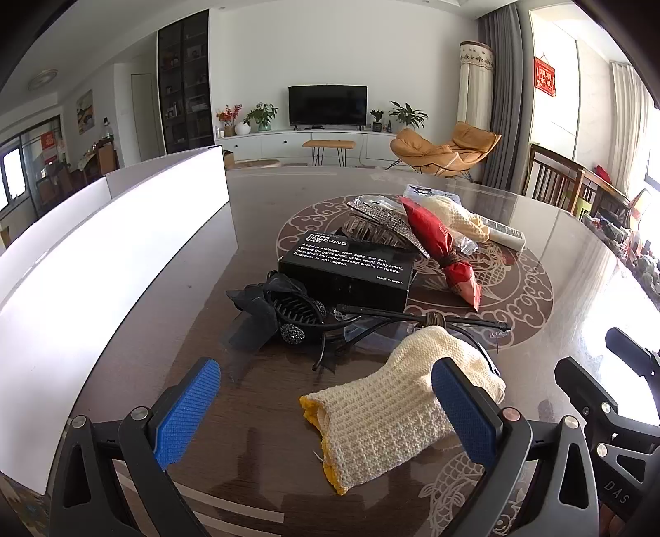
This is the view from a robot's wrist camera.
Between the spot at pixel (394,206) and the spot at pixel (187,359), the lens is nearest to the spot at pixel (187,359).
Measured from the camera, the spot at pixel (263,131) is 248.8 centimetres away.
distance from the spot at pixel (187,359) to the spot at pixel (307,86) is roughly 301.6 centimetres
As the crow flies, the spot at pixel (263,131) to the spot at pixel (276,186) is 262.6 centimetres.
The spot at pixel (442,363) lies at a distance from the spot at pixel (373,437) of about 4.9 centimetres.
